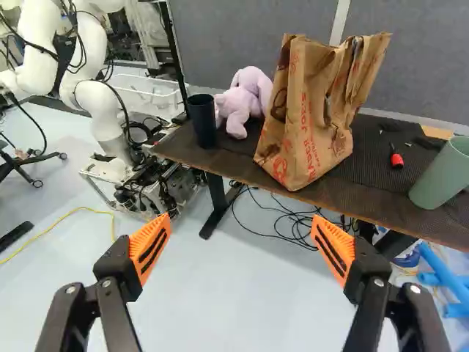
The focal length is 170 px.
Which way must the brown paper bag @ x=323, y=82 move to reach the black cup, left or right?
Left.
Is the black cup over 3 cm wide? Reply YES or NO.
YES.
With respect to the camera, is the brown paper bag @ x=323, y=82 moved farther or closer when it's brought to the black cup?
Farther.
